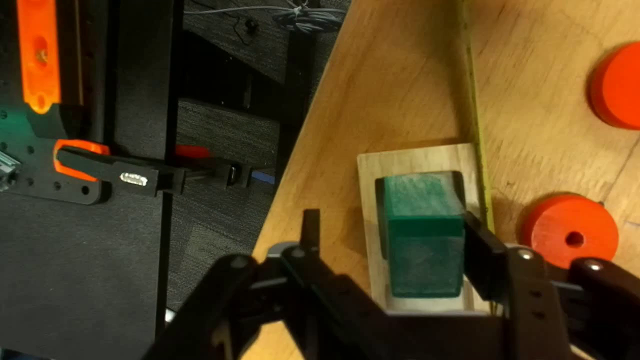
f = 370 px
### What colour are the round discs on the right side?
Red-orange

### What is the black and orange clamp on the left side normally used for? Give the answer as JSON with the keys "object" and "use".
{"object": "clamp", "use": "holding things firmly in place"}

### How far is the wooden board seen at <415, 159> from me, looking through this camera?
~0.176 meters

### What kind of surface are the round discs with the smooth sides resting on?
A wooden tabletop

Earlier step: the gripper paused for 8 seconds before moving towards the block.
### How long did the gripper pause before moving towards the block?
The gripper paused for 8 seconds.

